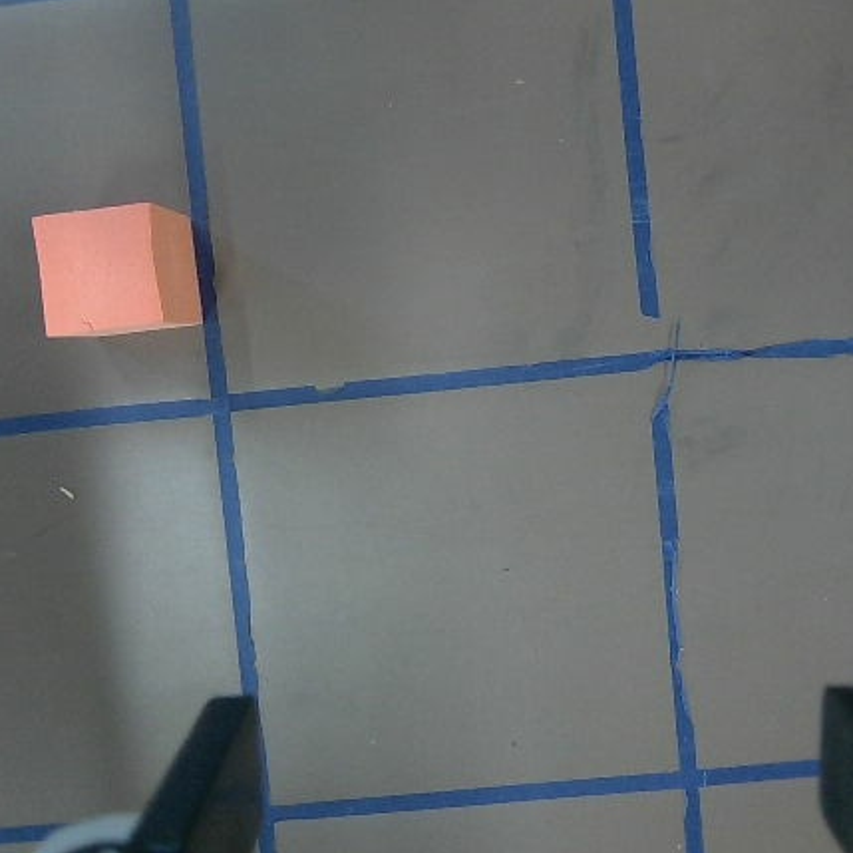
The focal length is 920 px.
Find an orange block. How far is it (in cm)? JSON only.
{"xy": [118, 263], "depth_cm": 45.3}
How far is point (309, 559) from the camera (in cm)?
51.8
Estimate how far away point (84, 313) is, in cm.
45.5
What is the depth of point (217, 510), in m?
0.52
